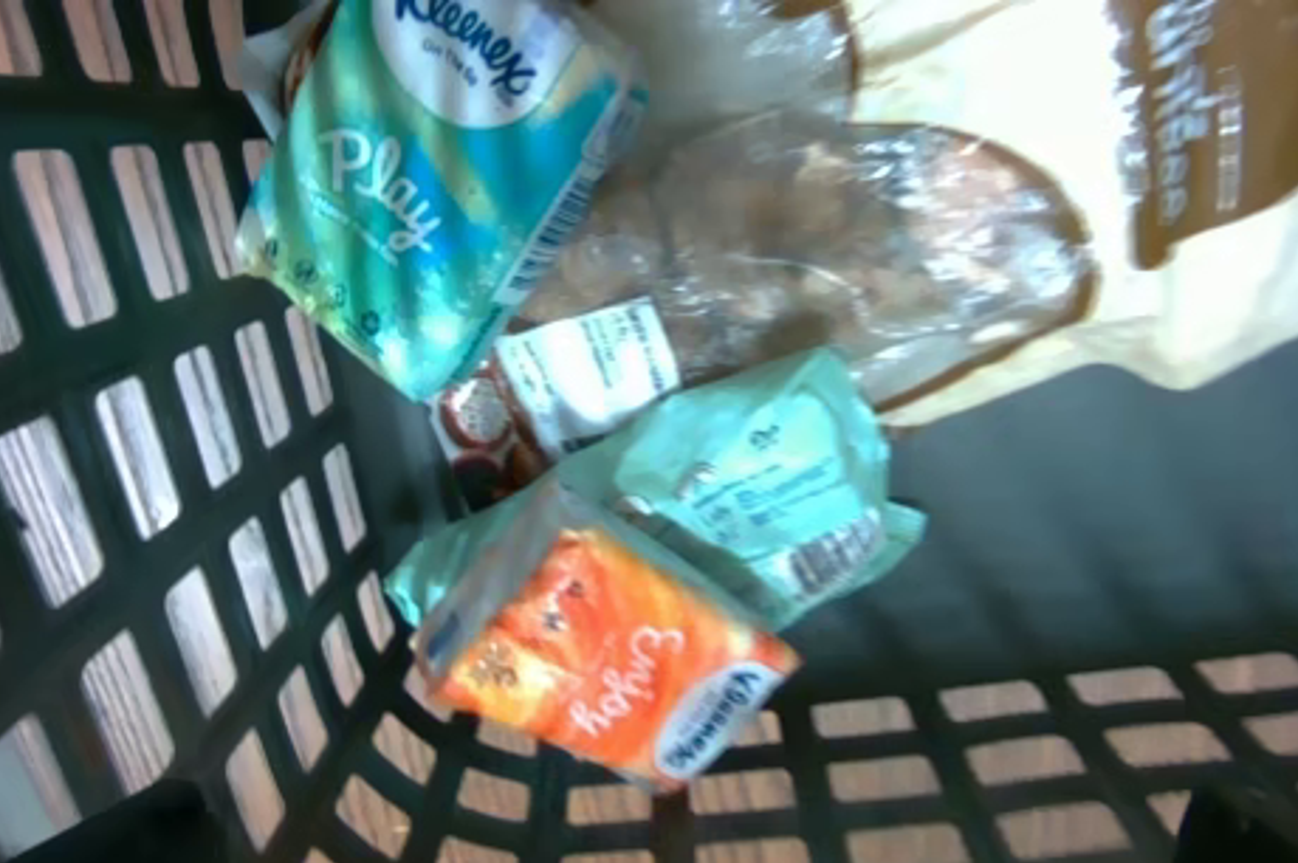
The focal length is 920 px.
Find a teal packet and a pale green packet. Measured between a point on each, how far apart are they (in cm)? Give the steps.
Teal packet: at (464, 114), depth ≈ 16.3 cm
Pale green packet: at (746, 466), depth ≈ 21.1 cm
Difference across the image ≈ 8.2 cm
Depth difference = 21.1 - 16.3 = 4.8 cm
Straight-line distance = √(difference across the image² + depth difference²) = √(8.2² + 4.8²) = 9.5 cm
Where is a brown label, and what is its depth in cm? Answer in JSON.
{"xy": [1248, 88], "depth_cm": 19.0}
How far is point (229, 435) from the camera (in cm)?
18.0
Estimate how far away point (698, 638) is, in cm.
20.5
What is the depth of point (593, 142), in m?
0.17
